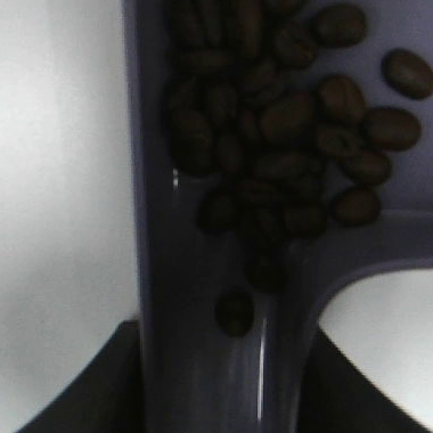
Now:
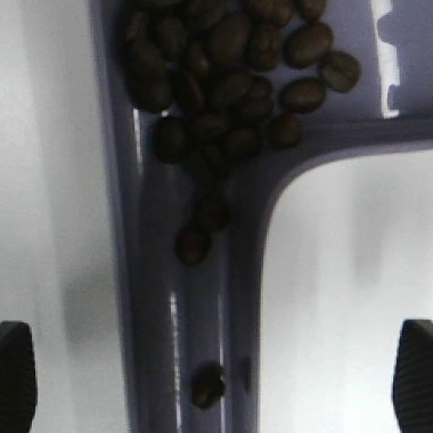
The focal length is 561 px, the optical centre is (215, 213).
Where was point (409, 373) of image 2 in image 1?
on the gripper
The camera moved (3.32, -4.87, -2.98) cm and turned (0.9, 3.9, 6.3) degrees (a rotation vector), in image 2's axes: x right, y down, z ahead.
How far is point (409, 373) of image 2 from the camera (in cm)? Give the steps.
Same point in image 1: it moves with the camera, so can't triangulate
Depth ≈ 11.4 cm
